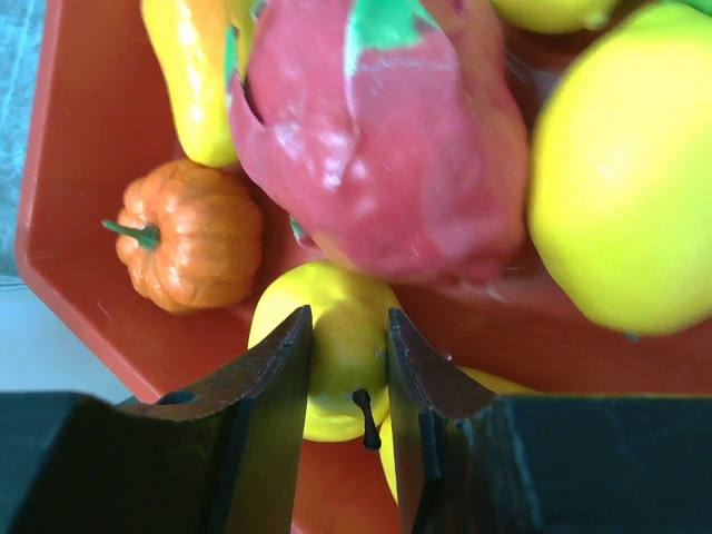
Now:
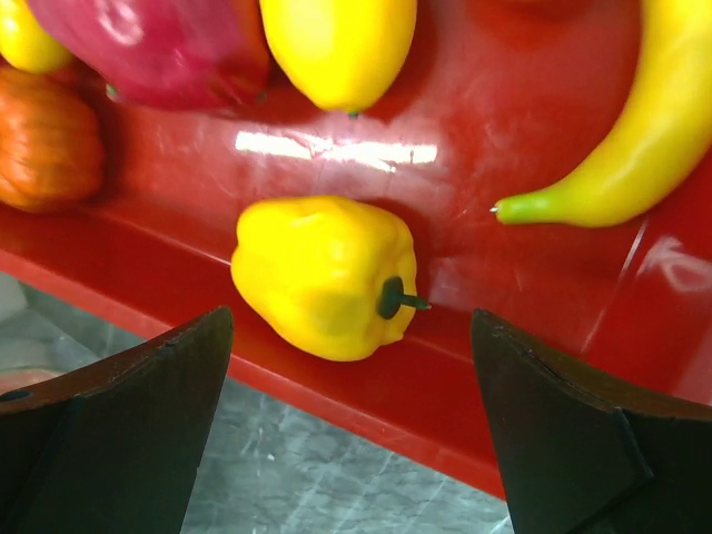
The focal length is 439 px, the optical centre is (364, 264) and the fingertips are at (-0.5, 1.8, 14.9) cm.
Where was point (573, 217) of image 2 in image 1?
out of view
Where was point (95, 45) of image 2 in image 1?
[308, 204]
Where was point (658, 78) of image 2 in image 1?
out of view
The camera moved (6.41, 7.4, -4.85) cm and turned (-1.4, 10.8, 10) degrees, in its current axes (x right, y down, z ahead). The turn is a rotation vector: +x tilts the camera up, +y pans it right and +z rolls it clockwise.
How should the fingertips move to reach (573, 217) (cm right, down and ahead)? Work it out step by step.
In image 1: out of view, so can't triangulate
Depth ≈ 19.2 cm
Right of the camera = (x - centre x) × depth / focal length = (573 - 364) × 19.2 / 439 = 9.1 cm
Down from the camera = (y - centre y) × depth / focal length = (217 - 264) × 19.2 / 439 = -2.1 cm
From the fingertips = (right, down, depth) - fingertips = (9.1, -2.1, 19.2) - (-0.5, 1.8, 14.9) = (9.6, -3.9, 4.3) cm
Is that point where the fingertips would close? no
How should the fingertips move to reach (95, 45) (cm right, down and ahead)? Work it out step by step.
In image 1: (308, 204)
Lens distortion: small
With the camera's turn undone = (308, 204) rotated by (1.4, -10.8, -10) degrees = (210, 209)
Shift in y = 209 - 45 = 164 px
Pixels from centre = 209 - 264 = -55 px
Depth = (focal length × move down - pixels from centre × move ahead) / shift = (439 × 7.4 - (-55) × (-4.85)) / 164 = (3248.6 - 266.75) / 164 = 2981.85 / 164 = 18.2 cm
Right of the camera ≈ -11.4 cm
Down from the camera ≈ -9.3 cm
From the fingertips = (right, down, depth) - fingertips = (-11.4, -9.3, 18.2) - (-0.5, 1.8, 14.9) = (-10.9, -11.1, 3.3) cm
Is that point where the fingertips would close? no
